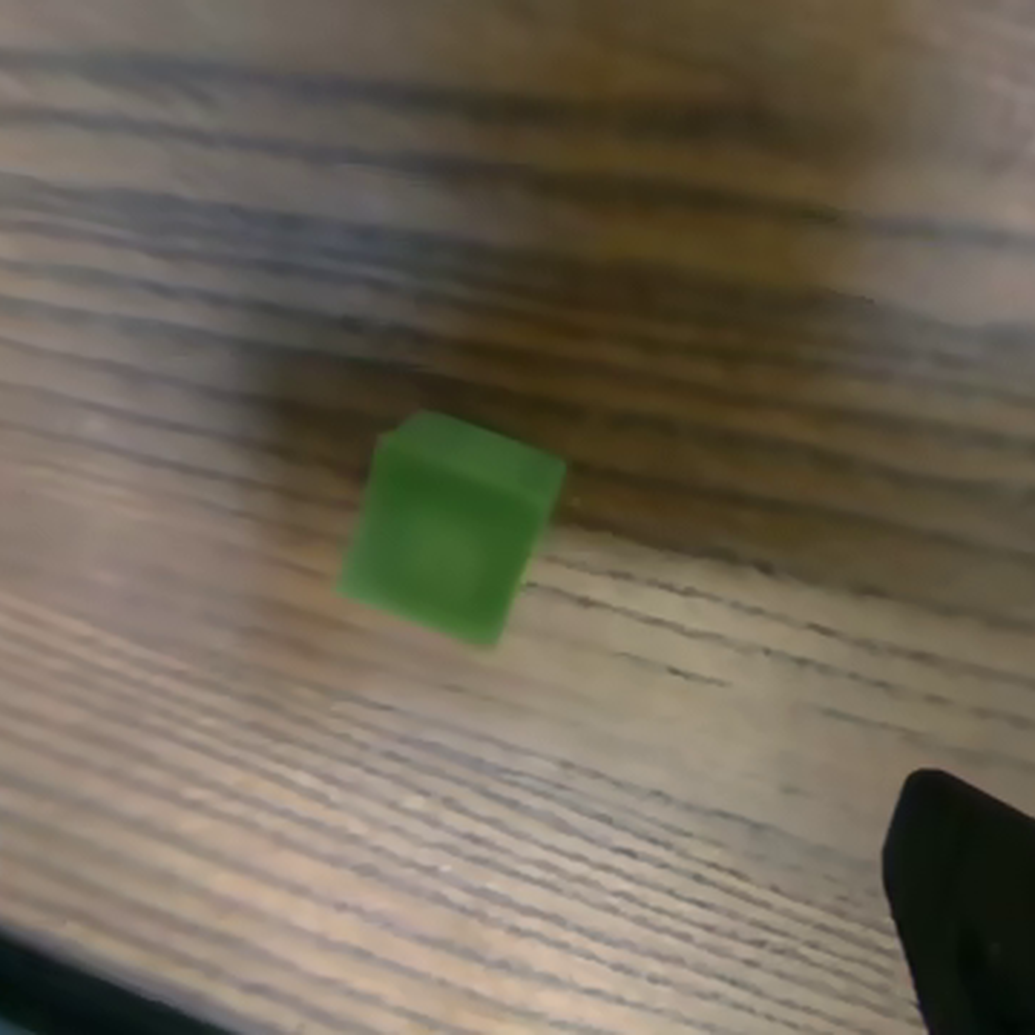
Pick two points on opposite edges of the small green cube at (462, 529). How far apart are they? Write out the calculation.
Actual size ≈ 2.5 cm
Endpoints: (366, 491), (529, 556)
Apparent size = sqrt((529 - 366)^2 + (556 - 491)^2) = 175 px
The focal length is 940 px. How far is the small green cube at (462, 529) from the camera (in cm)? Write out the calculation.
Depth = focal length * actual size / apparent size = 940 * 2.5 / 175 = 13.4 cm
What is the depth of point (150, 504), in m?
0.173
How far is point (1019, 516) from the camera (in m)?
0.145
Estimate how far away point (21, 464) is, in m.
0.176
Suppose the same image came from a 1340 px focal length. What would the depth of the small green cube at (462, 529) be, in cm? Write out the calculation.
Depth = focal length * actual size / apparent size = 1340 * 2.5 / 175 = 19.1 cm
